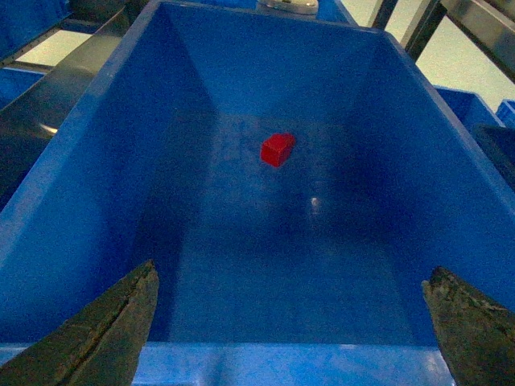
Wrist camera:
Query: How far must the end effector move forward until its tips are level with the small red block? [mm] Number only.
Result: 376
